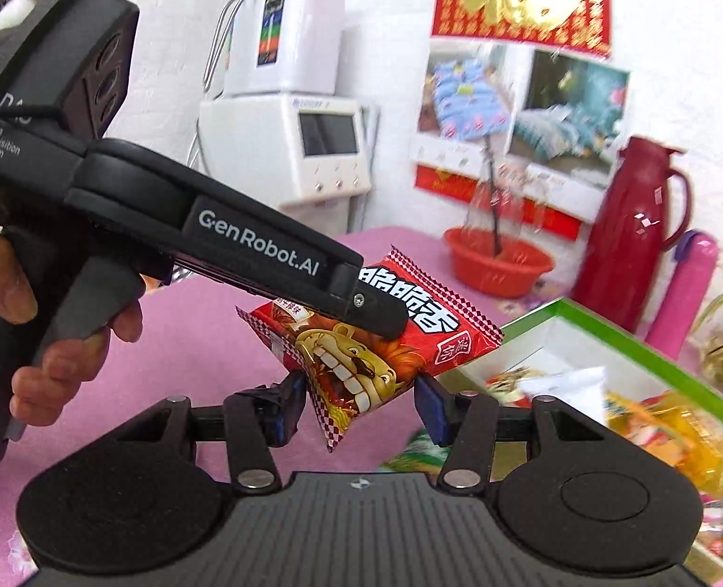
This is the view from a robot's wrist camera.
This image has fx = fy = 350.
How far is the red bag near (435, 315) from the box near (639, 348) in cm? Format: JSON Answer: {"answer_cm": 28.5}
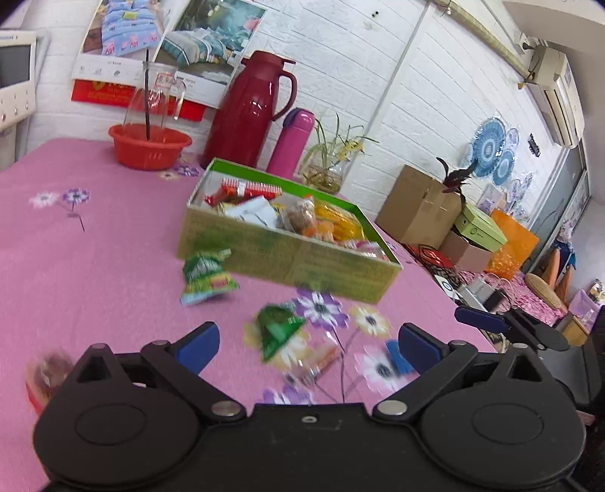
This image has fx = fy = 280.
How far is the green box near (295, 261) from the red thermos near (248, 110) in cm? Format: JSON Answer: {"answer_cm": 39.4}
